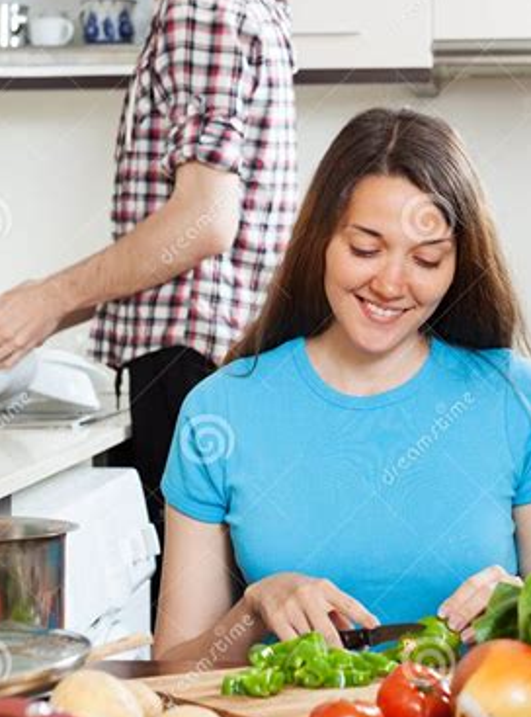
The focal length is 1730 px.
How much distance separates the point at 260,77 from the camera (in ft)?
8.42

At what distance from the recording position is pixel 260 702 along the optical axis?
1212 mm

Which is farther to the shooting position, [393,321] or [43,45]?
[43,45]

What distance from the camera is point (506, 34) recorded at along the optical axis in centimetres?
328

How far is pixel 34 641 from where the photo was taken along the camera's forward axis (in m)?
1.13

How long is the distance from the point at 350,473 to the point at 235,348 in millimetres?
223

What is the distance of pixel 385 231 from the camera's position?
1.79m

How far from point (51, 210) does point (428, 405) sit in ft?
6.53

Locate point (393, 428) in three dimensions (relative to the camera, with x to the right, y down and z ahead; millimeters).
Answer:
(137, 75, 1851)

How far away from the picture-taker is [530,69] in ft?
11.4

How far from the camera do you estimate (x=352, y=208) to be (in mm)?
1819

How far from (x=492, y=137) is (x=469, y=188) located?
6.11 feet

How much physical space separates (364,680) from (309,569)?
0.52m

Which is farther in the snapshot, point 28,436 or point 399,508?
point 28,436

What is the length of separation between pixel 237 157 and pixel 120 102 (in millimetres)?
1223

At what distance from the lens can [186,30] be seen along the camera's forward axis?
2.51m

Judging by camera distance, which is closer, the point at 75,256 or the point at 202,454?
the point at 202,454

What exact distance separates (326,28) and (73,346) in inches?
35.1

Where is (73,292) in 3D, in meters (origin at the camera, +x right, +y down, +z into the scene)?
(-0.28, -0.10, 2.56)

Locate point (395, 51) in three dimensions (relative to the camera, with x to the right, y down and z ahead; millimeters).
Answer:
(248, -586, 3295)

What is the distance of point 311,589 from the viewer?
152 centimetres

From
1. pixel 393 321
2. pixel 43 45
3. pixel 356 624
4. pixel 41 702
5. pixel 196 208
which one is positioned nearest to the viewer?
pixel 41 702

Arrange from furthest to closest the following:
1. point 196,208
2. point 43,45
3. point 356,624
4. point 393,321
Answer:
point 43,45, point 196,208, point 393,321, point 356,624
